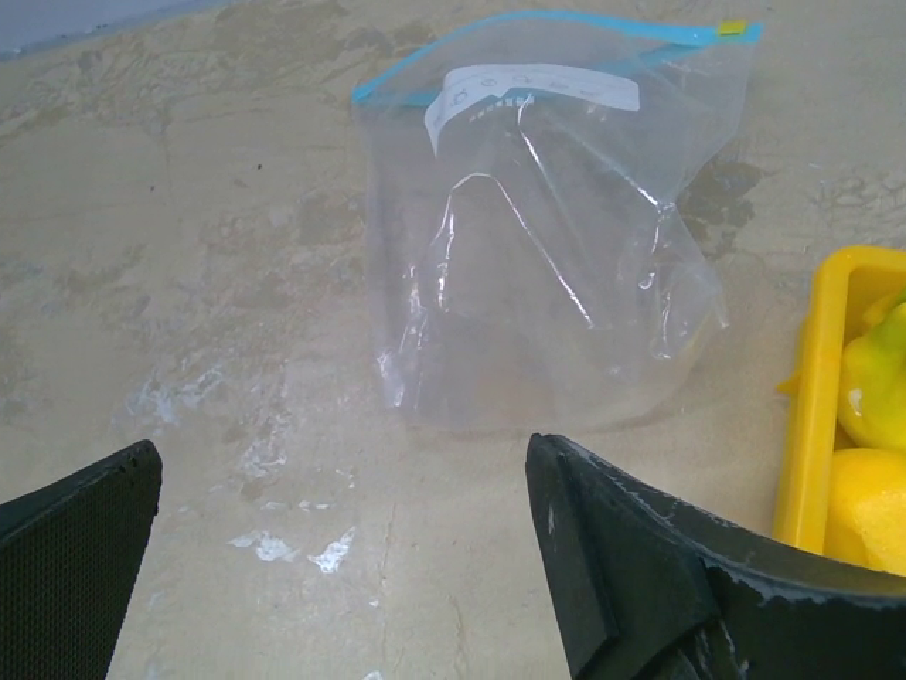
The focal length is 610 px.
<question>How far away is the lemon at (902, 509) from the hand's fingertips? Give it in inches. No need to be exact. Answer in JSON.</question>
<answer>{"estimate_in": 10}</answer>
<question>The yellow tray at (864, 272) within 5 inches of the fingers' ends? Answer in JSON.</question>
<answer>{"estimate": false}</answer>
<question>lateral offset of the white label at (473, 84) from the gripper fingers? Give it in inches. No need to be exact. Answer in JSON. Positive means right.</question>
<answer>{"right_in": 2}</answer>
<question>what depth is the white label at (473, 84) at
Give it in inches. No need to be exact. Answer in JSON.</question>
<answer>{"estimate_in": 12}</answer>
